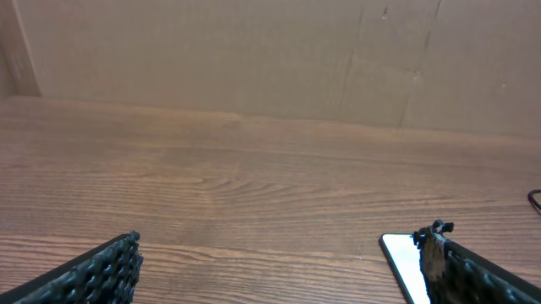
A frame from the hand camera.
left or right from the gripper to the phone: Right
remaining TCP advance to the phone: 6.0 inches
